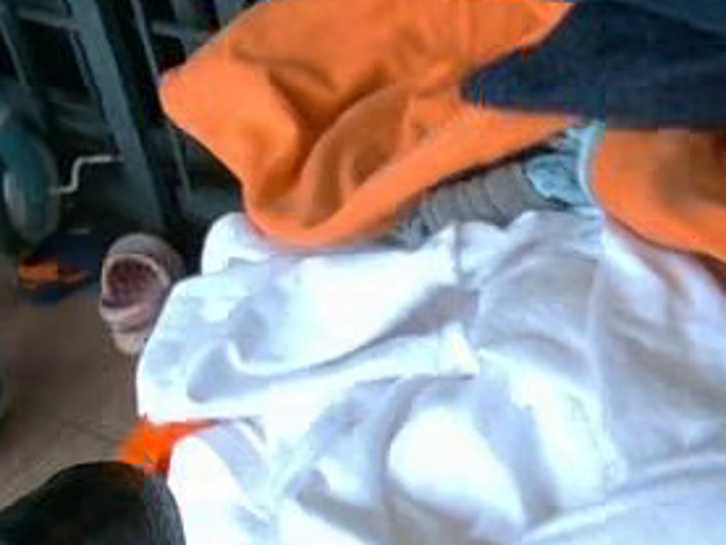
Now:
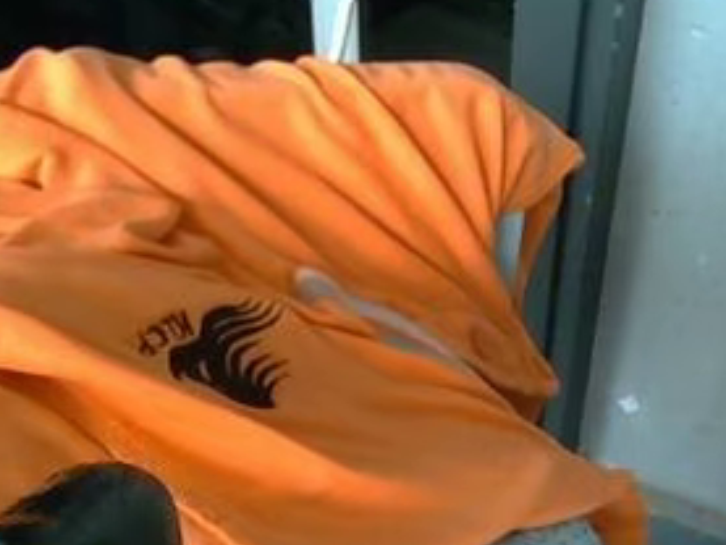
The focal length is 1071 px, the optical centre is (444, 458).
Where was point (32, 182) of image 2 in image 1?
hidden
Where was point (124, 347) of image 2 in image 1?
out of view
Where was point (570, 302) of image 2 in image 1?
out of view
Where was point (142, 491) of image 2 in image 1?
on the gripper
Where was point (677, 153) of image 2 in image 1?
out of view
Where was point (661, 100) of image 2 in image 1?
out of view
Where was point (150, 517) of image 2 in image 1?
on the gripper
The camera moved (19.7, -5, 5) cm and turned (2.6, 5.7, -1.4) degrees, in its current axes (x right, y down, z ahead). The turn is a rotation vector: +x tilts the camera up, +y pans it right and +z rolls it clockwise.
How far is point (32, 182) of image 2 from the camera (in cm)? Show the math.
In image 1: hidden, so can't triangulate
Estimated depth ≈ 37.7 cm
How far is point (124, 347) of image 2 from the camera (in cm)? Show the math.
In image 1: out of view, so can't triangulate
Estimated depth ≈ 26.4 cm
